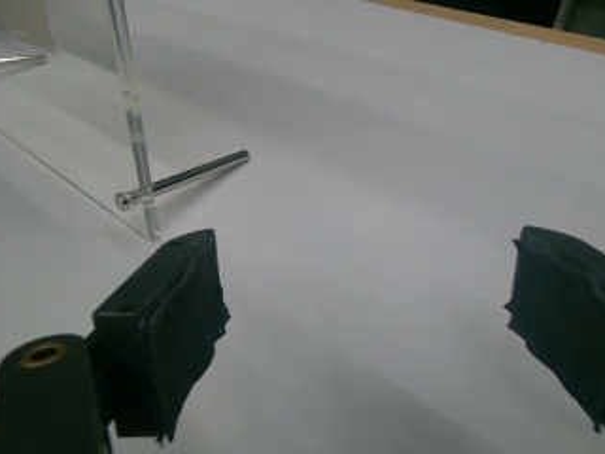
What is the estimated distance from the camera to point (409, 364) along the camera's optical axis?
0.131 m

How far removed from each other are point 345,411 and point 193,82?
0.790 ft

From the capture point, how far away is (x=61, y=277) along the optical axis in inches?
6.49

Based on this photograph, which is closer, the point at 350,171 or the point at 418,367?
the point at 418,367

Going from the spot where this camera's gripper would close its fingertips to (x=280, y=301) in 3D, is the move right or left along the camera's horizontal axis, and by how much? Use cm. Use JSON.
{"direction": "left", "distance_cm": 2.4}

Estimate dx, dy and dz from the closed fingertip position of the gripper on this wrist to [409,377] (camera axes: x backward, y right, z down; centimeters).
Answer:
(-1.6, 1.7, 4.1)

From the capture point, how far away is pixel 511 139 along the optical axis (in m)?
0.223

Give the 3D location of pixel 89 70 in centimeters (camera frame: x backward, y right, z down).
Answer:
(-30.2, -15.1, -11.1)

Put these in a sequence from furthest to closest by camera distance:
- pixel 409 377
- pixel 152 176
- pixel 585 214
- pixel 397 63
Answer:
pixel 397 63 → pixel 152 176 → pixel 585 214 → pixel 409 377

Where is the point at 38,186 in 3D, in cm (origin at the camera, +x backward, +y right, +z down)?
(-20.8, -12.8, -2.0)

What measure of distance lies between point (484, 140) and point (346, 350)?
5.96 inches

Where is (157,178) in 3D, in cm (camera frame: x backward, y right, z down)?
(-20.8, -7.1, -2.4)

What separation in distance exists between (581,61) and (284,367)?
1.050 ft

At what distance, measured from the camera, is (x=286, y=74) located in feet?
0.953

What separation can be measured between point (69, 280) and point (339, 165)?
129mm

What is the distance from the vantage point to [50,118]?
254 millimetres

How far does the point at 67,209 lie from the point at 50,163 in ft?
0.141

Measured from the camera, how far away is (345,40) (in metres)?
0.336

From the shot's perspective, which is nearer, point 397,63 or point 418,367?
point 418,367

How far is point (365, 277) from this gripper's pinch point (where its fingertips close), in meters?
0.048

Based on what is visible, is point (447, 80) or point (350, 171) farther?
point (447, 80)

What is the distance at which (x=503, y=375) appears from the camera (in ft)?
0.414

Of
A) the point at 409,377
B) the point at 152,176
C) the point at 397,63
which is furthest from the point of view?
the point at 397,63

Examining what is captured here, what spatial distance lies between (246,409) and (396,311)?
60 millimetres

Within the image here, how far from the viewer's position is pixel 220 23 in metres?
0.372

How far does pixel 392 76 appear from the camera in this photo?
285 mm

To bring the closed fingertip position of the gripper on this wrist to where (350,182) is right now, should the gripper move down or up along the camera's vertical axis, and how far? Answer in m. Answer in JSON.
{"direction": "up", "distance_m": 0.028}
